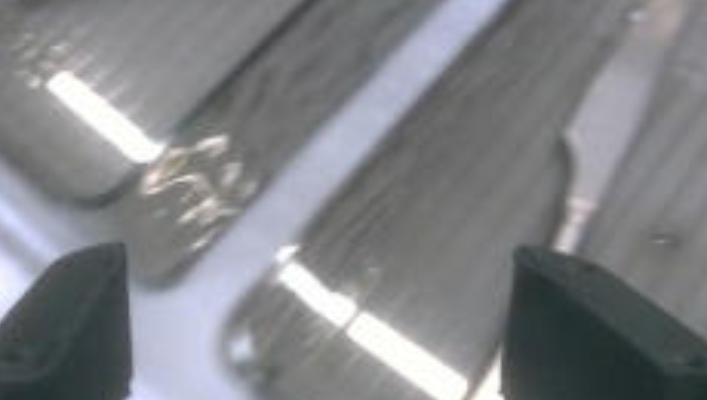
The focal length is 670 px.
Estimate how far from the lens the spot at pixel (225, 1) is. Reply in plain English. From the viewpoint of this photo, the spot at pixel (225, 1) is 271 millimeters away.
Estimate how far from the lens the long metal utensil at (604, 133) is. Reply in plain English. From the viewpoint of this photo, the long metal utensil at (604, 133) is 257 millimeters away.
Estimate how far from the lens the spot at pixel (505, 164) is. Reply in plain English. From the viewpoint of this photo, the spot at pixel (505, 164) is 249 millimeters away.
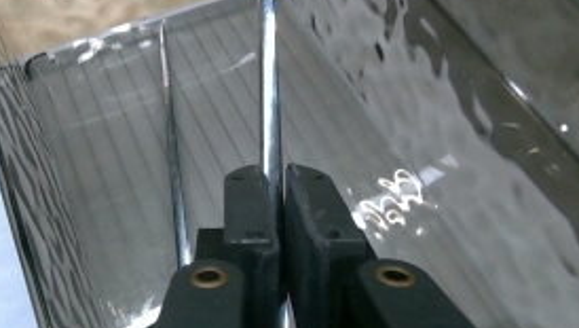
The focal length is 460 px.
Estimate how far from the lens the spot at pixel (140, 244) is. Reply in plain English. From the viewpoint of this photo, the spot at pixel (140, 244) is 187 millimeters away.
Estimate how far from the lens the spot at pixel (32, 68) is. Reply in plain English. From the viewpoint of this photo, the spot at pixel (32, 68) is 222 millimeters away.
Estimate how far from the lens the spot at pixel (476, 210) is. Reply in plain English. From the viewpoint of this photo, the spot at pixel (476, 210) is 189 millimeters away.
